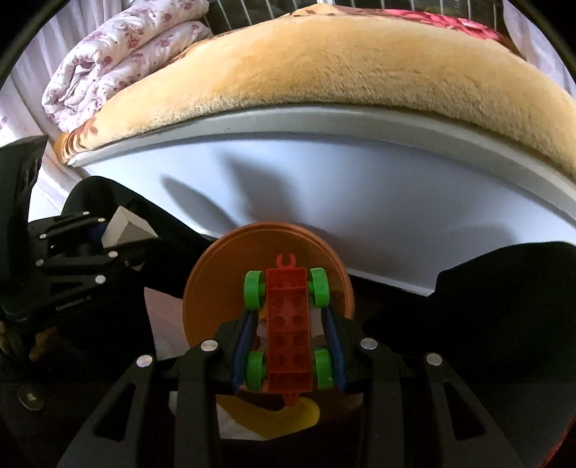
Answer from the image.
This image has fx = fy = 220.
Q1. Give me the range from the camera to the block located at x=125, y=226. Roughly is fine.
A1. Depth: 14 cm.

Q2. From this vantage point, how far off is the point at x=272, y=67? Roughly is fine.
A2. It's 11 cm away.

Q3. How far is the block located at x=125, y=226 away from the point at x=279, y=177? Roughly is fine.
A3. I get 18 cm.

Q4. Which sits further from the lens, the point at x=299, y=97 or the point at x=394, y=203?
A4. The point at x=394, y=203, it's more distant.

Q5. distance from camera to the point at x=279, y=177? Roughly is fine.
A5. It's 26 cm away.

